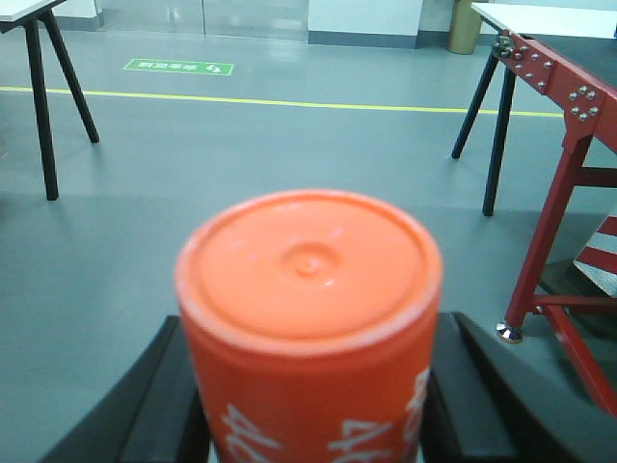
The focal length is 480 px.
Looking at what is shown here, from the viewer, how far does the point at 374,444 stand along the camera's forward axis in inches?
3.16

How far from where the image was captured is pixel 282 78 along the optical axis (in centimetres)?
349.4

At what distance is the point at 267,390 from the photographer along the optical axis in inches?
3.41

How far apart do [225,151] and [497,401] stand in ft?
7.976

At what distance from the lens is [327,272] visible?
0.092 meters

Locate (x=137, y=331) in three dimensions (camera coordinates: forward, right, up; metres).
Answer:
(1.438, -0.517, -0.353)

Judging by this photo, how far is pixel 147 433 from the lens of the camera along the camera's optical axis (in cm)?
9.2

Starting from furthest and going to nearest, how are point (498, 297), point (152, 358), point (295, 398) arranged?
point (498, 297) > point (152, 358) > point (295, 398)

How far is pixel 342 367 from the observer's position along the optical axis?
0.082m

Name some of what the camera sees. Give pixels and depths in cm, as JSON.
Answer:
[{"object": "capacitor", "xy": [309, 281], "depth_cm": 9.1}]

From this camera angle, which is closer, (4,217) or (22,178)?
(4,217)

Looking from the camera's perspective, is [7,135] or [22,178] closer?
[22,178]

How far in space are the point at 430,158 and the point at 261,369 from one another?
2417 mm

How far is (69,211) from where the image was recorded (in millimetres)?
1933

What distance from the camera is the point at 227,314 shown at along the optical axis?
0.087m

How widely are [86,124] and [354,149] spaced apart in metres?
1.372

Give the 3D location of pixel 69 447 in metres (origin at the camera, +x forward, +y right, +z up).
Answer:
(0.070, -0.035, -0.034)

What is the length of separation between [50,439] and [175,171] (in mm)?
1341
